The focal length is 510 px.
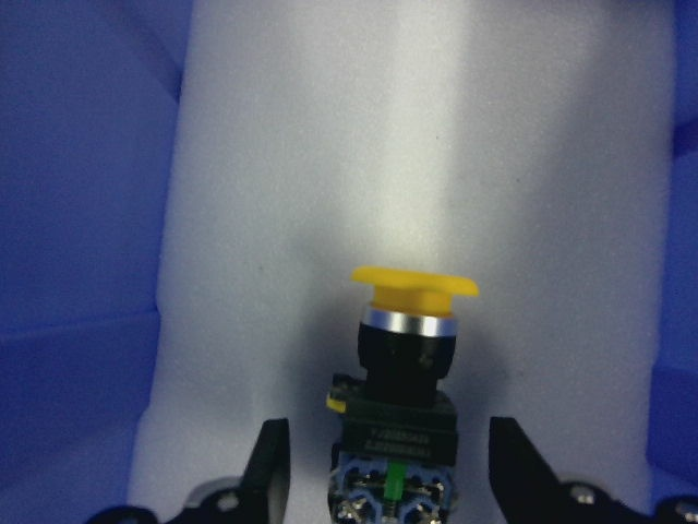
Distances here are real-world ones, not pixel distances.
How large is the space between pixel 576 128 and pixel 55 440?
0.188 m

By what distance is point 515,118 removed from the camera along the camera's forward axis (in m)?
0.183

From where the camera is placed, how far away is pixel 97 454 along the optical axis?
14.7 centimetres

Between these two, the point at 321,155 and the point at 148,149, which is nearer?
the point at 148,149

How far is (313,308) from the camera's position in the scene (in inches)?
7.00

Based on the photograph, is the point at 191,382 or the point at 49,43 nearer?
the point at 49,43

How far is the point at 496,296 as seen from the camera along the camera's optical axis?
17.9cm

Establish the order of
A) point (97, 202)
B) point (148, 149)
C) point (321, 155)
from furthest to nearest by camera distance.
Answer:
point (321, 155) → point (148, 149) → point (97, 202)

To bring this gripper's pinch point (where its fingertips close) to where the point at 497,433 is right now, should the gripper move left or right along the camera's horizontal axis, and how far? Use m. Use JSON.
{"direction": "right", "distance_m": 0.030}

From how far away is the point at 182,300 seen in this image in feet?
0.579

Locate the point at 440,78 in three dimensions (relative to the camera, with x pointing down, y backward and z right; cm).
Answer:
(-6.6, -18.3, 3.2)

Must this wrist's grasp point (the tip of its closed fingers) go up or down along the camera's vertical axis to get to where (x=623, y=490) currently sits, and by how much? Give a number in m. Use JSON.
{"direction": "down", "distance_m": 0.022}

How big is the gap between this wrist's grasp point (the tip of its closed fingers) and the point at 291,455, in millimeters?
36

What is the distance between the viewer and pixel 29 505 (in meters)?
0.118

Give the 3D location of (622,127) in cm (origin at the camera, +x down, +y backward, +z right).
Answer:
(-4.9, -18.2, 9.8)

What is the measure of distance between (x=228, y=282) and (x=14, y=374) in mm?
78

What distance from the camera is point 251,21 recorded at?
0.182 metres

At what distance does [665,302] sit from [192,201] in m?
0.169

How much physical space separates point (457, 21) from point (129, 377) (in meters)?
0.166

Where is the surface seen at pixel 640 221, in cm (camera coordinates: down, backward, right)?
(-1.5, -18.0, 10.3)

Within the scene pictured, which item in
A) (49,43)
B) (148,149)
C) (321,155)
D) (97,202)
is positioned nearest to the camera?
(49,43)

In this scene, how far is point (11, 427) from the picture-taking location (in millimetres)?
108

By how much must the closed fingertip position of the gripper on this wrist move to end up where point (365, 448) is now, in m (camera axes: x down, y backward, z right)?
(-0.006, 0.019, -0.008)

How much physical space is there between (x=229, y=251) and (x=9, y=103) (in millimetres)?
89

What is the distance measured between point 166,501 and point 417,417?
95 mm

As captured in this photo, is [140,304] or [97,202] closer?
[97,202]

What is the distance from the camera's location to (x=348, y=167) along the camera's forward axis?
0.181 metres
